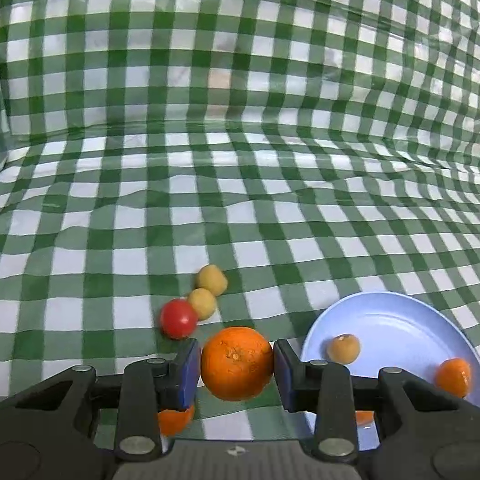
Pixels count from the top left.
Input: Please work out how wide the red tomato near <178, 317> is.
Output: ~30 millimeters
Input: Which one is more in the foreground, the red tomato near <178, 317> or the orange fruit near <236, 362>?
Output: The orange fruit
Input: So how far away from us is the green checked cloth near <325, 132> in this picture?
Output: ~548 millimeters
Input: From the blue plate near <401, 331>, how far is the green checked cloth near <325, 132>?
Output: ~385 millimeters
